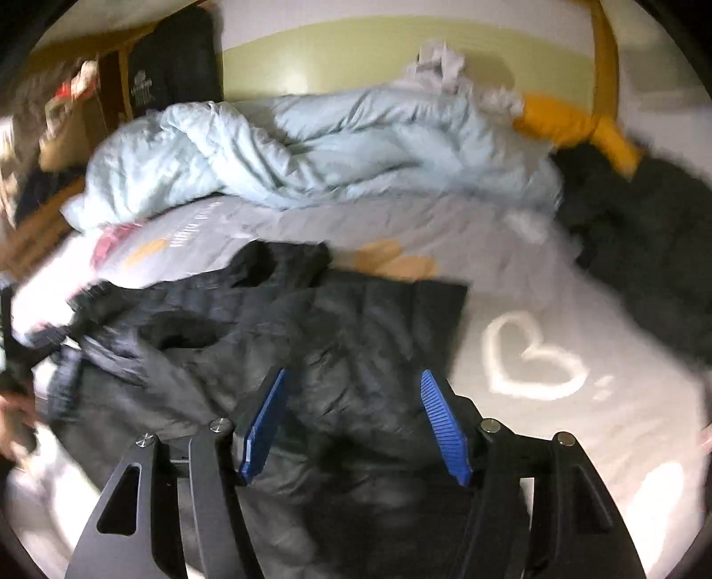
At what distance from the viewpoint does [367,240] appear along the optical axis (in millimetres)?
450

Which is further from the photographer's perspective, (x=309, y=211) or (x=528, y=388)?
(x=309, y=211)

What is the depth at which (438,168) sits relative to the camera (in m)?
0.537

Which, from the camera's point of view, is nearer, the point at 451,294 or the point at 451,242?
the point at 451,294

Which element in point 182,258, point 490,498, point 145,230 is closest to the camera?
point 490,498

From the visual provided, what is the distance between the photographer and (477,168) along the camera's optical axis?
0.485 m

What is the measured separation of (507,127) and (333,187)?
19.18 inches

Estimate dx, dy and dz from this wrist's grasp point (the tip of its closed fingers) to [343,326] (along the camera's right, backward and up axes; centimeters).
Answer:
(-1.1, -10.0, 1.4)

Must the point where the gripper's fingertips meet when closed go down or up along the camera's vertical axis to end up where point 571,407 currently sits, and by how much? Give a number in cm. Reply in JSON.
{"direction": "down", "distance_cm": 7.1}

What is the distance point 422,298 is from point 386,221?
28.6cm

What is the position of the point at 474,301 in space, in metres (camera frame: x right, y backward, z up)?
(0.151, -0.324, -0.002)

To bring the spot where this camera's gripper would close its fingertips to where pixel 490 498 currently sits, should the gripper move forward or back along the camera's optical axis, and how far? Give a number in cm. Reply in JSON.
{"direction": "back", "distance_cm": 8.5}

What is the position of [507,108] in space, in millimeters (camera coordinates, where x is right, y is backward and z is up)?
(434, -542, 543)

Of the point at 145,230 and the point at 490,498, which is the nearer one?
the point at 490,498

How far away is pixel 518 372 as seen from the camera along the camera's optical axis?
0.783ft

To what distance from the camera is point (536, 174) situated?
0.481 m

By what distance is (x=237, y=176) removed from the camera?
55.0 cm

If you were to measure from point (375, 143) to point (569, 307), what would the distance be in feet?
1.629

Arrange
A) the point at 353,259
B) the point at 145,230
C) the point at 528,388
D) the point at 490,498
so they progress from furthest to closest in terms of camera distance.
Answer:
the point at 145,230 → the point at 353,259 → the point at 528,388 → the point at 490,498

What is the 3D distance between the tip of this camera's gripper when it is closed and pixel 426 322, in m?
0.115

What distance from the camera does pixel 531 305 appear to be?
306mm

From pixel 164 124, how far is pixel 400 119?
0.710m

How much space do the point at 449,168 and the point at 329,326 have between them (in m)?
0.477

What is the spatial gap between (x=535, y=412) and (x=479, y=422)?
0.638ft

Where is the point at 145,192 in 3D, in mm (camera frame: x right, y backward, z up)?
(-583, -552, 299)

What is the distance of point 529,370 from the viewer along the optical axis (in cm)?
23.7

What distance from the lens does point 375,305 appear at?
23.8cm
